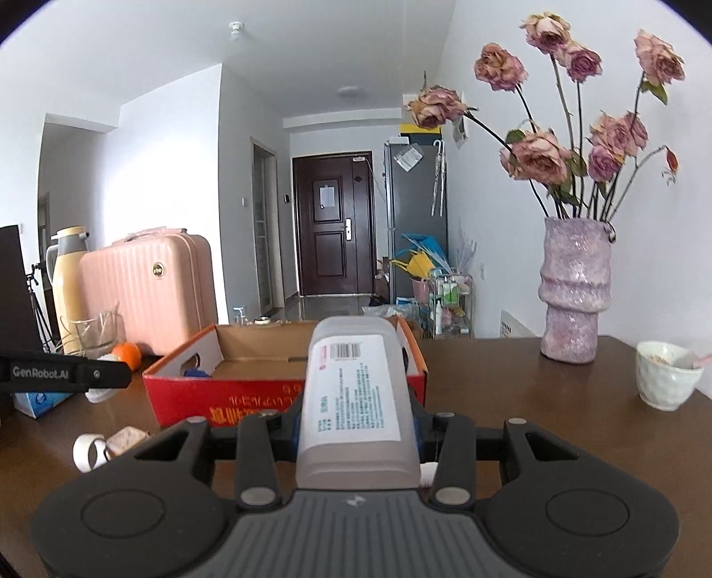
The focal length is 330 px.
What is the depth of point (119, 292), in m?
0.530
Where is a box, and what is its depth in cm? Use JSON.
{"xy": [256, 366], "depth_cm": 53.5}
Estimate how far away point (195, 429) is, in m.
0.080
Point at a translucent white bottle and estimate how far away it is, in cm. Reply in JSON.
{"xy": [357, 434], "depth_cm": 9.0}
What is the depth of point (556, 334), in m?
0.488
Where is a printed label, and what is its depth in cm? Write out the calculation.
Position in the image: (349, 404)
Opposite edges: (304, 395), (392, 386)
Apparent size = √((392 − 304)² + (395 − 386)²) = 88 px
Actual size ≈ 2.9 cm
Distance from the camera = focal length × actual size ÷ apparent size = 330 × 2.9 ÷ 88 = 10.9 cm
